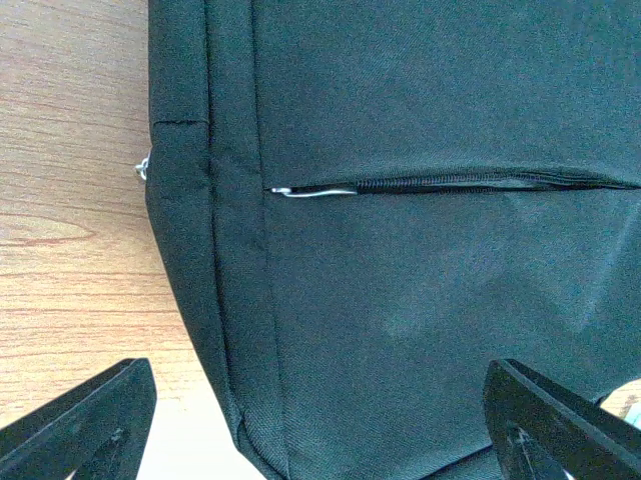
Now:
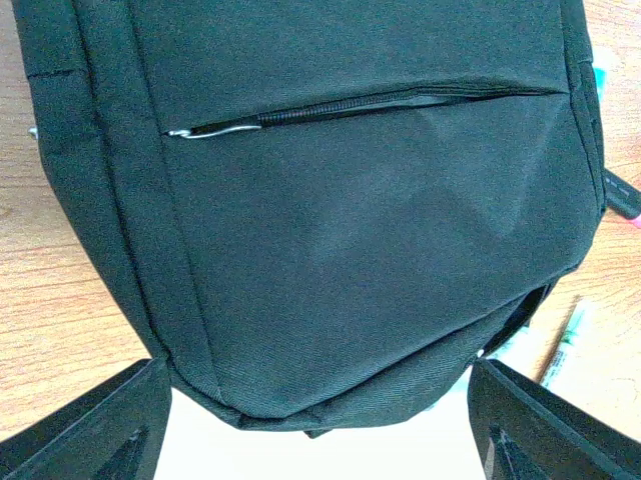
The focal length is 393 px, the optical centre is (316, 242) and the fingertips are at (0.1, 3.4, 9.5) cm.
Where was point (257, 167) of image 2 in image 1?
[347, 233]
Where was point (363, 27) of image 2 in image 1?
[469, 110]
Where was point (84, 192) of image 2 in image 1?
[187, 239]
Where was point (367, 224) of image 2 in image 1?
[444, 304]
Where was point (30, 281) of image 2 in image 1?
[98, 304]
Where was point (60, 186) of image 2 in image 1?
[165, 230]
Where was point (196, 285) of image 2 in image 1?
[278, 348]
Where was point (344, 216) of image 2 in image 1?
[423, 293]
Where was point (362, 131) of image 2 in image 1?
[450, 208]
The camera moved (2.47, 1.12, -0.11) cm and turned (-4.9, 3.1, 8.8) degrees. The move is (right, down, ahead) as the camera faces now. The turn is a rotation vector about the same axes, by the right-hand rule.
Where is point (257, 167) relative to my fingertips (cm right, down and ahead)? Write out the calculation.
In image 1: (347, 233)
Lens distortion: small
With the camera's turn undone = (347, 233) rotated by (4.9, -3.1, -8.8) degrees = (322, 196)
Shift in x = 322 − 257 = 65 px
Pixels from centre = 322 − 316 = 6 px
Depth = (focal length × move right − pixels from centre × move ahead) / shift = (393 × 2.47 − 6 × (-0.11)) / 65 = (970.71 − (-0.66)) / 65 = 971.37 / 65 = 14.9 cm
Right of the camera = (x − centre x) × depth / focal length = (257 − 316) × 14.9 / 393 = -2.2 cm
Down from the camera = (y − centre y) × depth / focal length = (167 − 242) × 14.9 / 393 = -2.8 cm
Offset = (right, down, depth) − fingertips = (-2.2, -2.8, 14.9) − (0.1, 3.4, 9.5) = (-2.3, -6.2, 5.4) cm
Is that point where the fingertips would close? no
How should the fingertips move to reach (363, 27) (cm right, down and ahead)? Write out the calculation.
In image 1: (469, 110)
Lens distortion: small
With the camera's turn undone = (469, 110) rotated by (4.9, -3.1, -8.8) degrees = (425, 53)
Shift in x = 425 − 363 = 62 px
Pixels from centre = 425 − 316 = 109 px
Depth = (focal length × move right − pixels from centre × move ahead) / shift = (393 × 2.47 − 109 × (-0.11)) / 62 = (970.71 − (-11.99)) / 62 = 982.7 / 62 = 15.9 cm
Right of the camera = (x − centre x) × depth / focal length = (363 − 316) × 15.9 / 393 = 1.9 cm
Down from the camera = (y − centre y) × depth / focal length = (27 − 242) × 15.9 / 393 = -8.7 cm
Offset = (right, down, depth) − fingertips = (1.9, -8.7, 15.9) − (0.1, 3.4, 9.5) = (1.8, -12.1, 6.4) cm
Is that point where the fingertips would close? no
